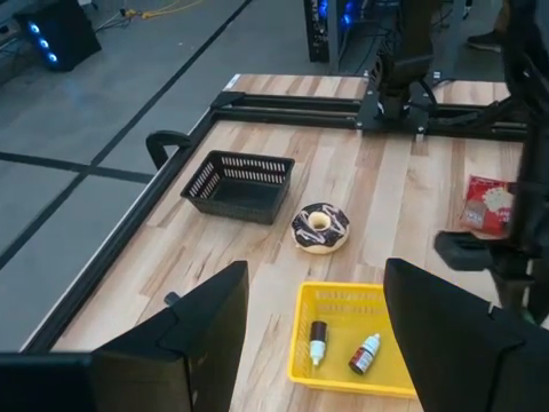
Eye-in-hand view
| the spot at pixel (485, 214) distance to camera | 50.2cm |
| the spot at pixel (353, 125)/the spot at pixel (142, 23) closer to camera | the spot at pixel (353, 125) |
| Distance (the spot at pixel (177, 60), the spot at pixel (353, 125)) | 297.9cm |
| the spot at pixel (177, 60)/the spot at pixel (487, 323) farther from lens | the spot at pixel (177, 60) |
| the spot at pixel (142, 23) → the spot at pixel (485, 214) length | 450.6cm |
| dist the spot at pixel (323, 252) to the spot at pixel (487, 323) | 45.2cm |
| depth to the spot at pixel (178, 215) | 62.9cm |
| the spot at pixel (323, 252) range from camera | 51.5cm |
